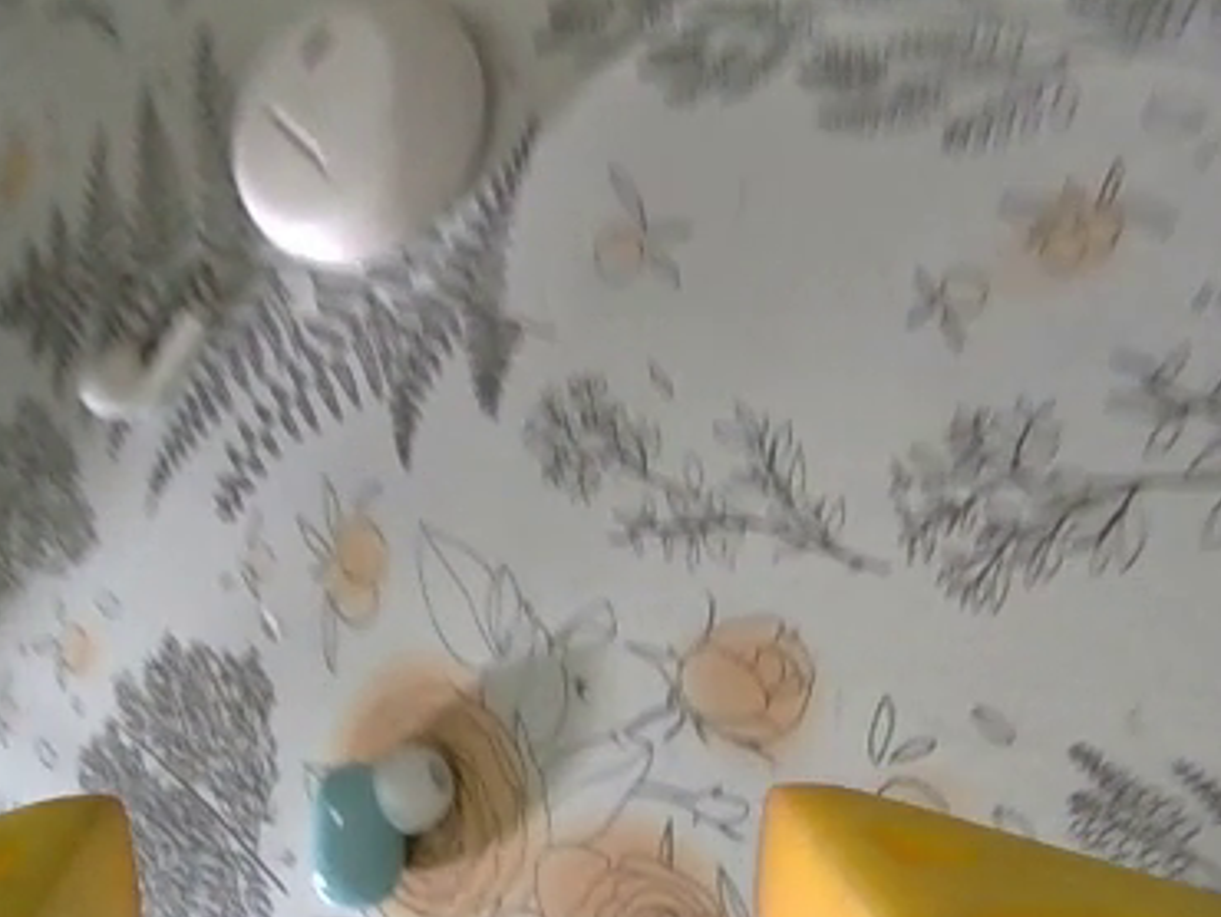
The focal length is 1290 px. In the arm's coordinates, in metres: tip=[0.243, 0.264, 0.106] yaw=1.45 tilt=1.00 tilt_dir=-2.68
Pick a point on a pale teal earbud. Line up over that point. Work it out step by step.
Pale teal earbud: at (381, 803)
Where the gripper would land: (904, 834)
Gap right in the picture ~ -0.074 m
Gap up in the picture ~ 0.006 m
Picture right, in the arm's axes = (cos(yaw), sin(yaw)) = (cos(1.45), sin(1.45)) = (0.121, 0.993)
Picture up, in the arm's axes = (-sin(yaw), cos(yaw)) = (-0.993, 0.121)
Move = gap right * picture right + gap up * picture up = -0.074 * (0.121, 0.993) + 0.006 * (-0.993, 0.121) = (-0.015, -0.073) m
Goal = tip + move = (0.243, 0.264) + (-0.015, -0.073) = (0.228, 0.191) m
Distance to move = sqrt((-0.015)**2 + (-0.073)**2) = 0.075 m
Lined up already (within 0.02 m)? 0.075 >= 0.02, so no
